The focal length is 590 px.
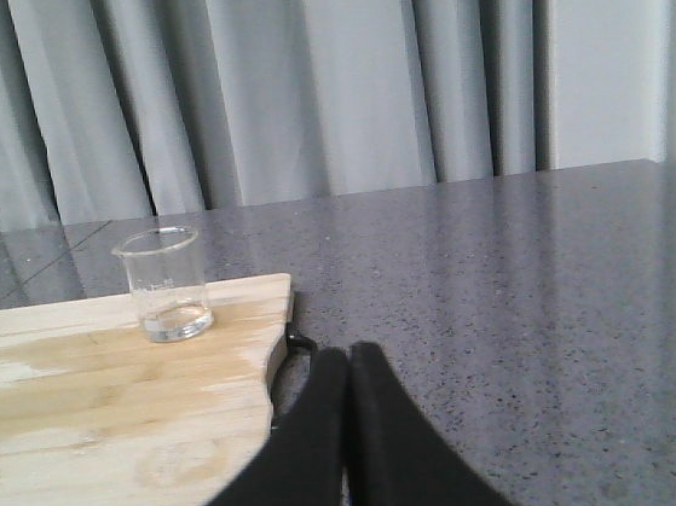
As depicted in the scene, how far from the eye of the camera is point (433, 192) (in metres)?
0.701

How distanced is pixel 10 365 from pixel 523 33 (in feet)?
2.007

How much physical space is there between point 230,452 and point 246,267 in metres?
0.289

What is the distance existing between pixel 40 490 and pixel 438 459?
0.233 m

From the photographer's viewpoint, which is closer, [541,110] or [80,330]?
[80,330]

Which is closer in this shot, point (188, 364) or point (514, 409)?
point (514, 409)

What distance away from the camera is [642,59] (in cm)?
67.5

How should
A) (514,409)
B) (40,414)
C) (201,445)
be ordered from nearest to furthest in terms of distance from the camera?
(201,445) → (514,409) → (40,414)

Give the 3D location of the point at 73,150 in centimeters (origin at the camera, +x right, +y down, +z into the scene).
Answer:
(-32.5, -12.7, 73.8)

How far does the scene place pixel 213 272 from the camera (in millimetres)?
535

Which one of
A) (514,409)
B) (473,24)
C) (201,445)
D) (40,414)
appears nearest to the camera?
(201,445)

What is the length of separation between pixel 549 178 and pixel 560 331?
381mm

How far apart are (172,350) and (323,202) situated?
1.291 feet

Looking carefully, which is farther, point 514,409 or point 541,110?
point 541,110

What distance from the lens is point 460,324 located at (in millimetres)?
380

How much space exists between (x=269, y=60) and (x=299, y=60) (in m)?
0.039

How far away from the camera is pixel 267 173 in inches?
29.28

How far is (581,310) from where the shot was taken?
376 mm

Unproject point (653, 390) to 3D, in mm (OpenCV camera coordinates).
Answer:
(153, 67, 289)

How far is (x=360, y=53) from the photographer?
2.284 feet

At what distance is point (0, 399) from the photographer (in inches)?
13.10

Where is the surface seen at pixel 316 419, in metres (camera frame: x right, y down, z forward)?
(-0.003, 0.024, 0.087)

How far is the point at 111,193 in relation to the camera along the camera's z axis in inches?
29.98
